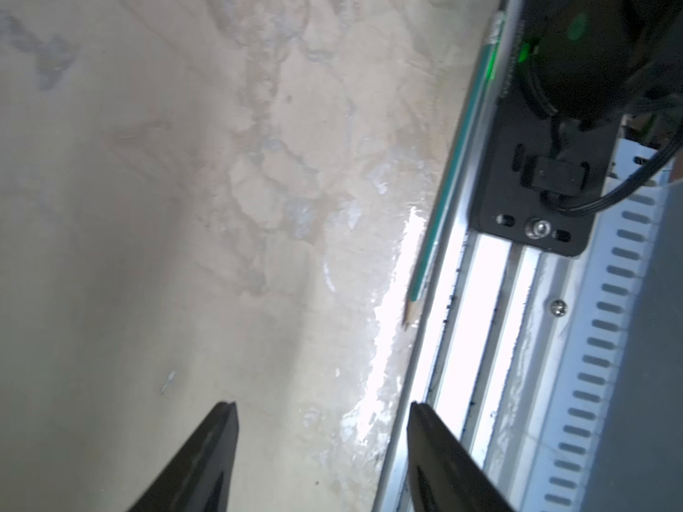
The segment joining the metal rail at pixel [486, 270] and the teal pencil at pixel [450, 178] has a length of 58 millimeters.
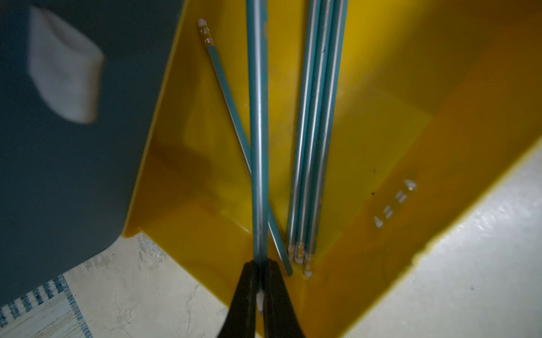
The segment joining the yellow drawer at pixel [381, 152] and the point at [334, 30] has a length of 71 millimeters.
